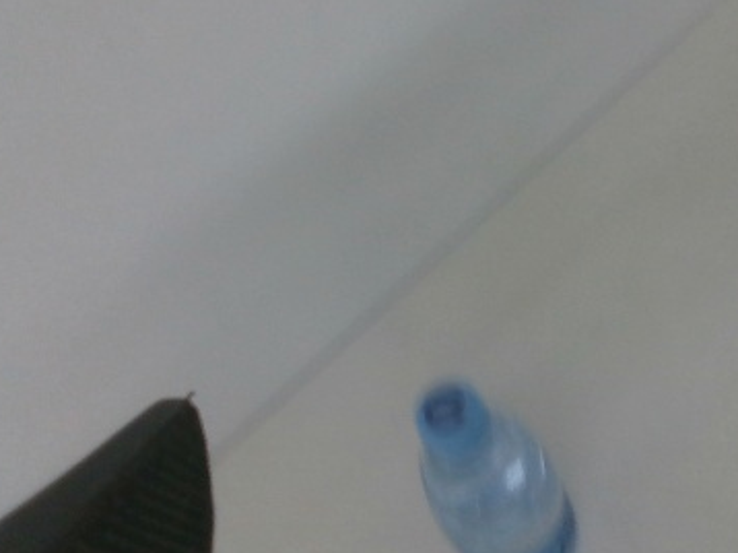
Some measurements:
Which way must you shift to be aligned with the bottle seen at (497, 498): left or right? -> Right for the bottle seen at (497, 498).
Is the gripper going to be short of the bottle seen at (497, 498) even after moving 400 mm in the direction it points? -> No
